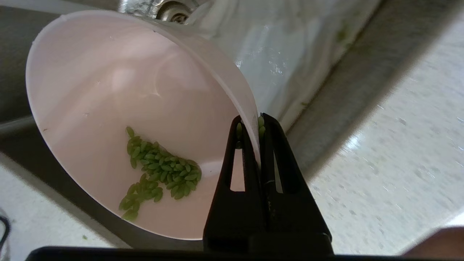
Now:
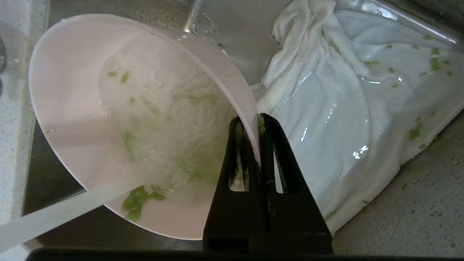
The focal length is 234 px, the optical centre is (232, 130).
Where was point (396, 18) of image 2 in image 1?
out of view
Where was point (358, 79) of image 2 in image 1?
out of view
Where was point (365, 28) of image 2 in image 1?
out of view
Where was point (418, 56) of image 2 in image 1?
out of view
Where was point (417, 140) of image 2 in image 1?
[343, 41]
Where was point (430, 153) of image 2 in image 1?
[352, 49]
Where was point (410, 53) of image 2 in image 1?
out of view
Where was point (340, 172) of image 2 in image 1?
[282, 80]
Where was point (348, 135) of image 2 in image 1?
[287, 43]
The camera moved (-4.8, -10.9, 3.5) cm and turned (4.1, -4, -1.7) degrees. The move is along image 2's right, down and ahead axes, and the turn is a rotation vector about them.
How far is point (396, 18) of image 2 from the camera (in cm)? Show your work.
In image 1: out of view, so can't triangulate
Depth by eye ≈ 28.1 cm
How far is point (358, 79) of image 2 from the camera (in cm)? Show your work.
In image 1: out of view, so can't triangulate
Depth by eye ≈ 29.8 cm
